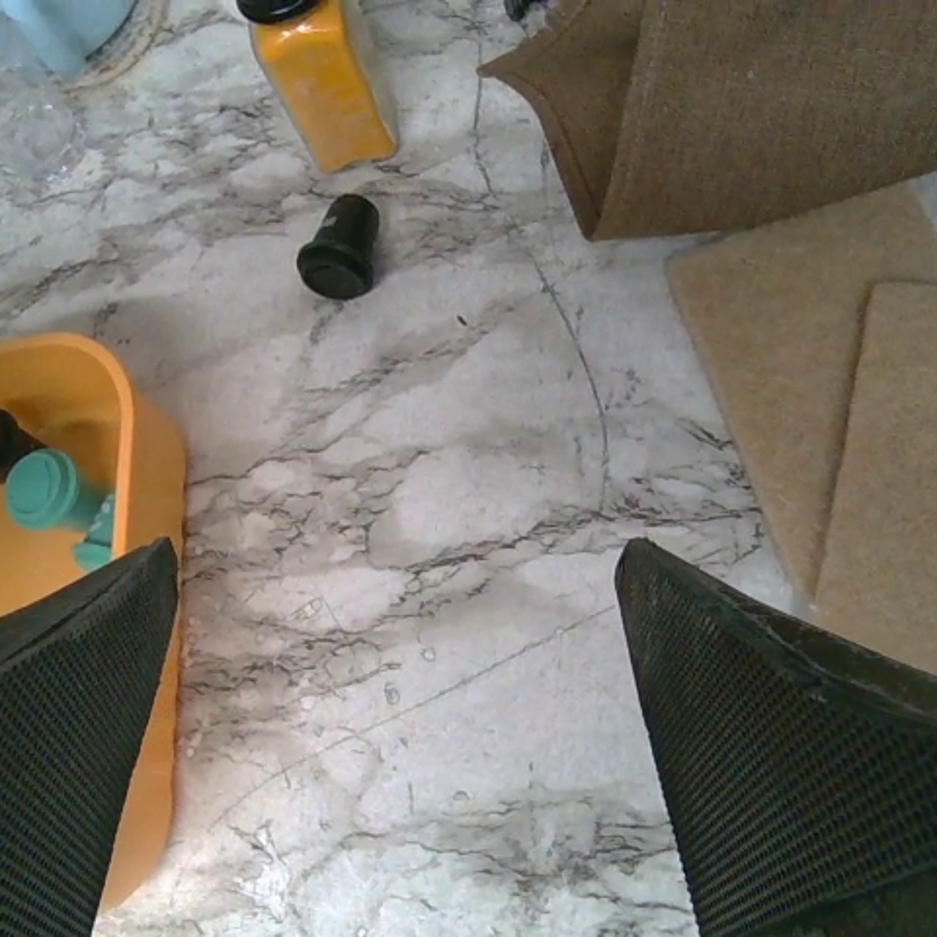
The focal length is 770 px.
1. How wide do my fingers need to spread to hold the loose black capsule? Use a full sentence.
From the image, the width of the loose black capsule is estimated at 3.0 cm.
2. How long do you think the loose black capsule is? Use a full sentence.
Lengthwise, the loose black capsule comes in at around 4.7 cm.
3. How far back from the lens is the loose black capsule? Use a full sentence.
In this image, the depth of the loose black capsule is roughly 33.7 cm.
